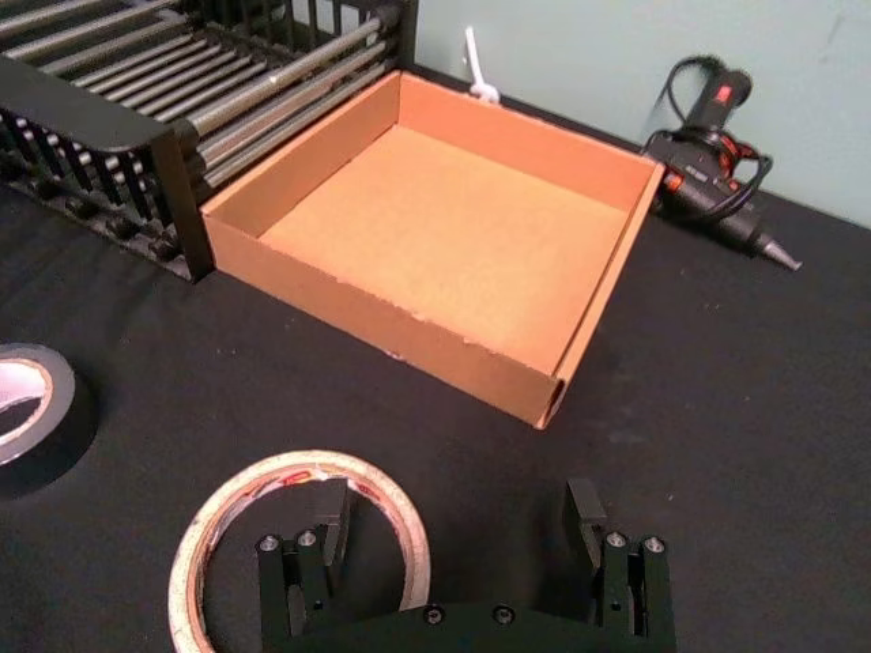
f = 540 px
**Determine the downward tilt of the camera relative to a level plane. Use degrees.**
49 degrees.

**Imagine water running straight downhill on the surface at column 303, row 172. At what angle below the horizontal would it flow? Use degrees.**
90 degrees.

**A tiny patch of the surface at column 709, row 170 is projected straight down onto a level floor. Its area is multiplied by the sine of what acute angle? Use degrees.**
63 degrees.

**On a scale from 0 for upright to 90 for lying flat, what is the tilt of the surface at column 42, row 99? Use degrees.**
88 degrees.

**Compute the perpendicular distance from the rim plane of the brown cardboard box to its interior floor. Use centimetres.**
3.8 centimeters.

